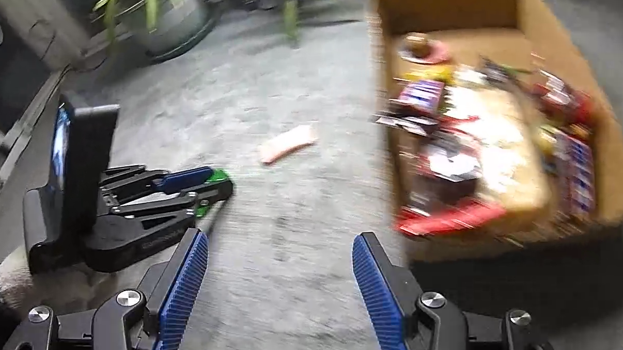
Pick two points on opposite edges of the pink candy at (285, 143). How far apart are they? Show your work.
Physical span ~ 5.8 cm
Edges: (260, 156), (316, 129)
Span in the image = sqrt((316 - 260)**2 + (156 - 129)**2) = 62 px
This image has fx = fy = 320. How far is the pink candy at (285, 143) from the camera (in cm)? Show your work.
Distance = focal length * physical span / span in the image = 320 * 5.8 / 62 = 29.9 cm
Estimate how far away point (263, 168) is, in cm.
29.2
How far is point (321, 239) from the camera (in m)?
0.23
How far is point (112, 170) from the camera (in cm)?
27.0
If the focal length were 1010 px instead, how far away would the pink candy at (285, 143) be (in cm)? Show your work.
Distance = focal length * physical span / span in the image = 1010 * 5.8 / 62 = 94.5 cm
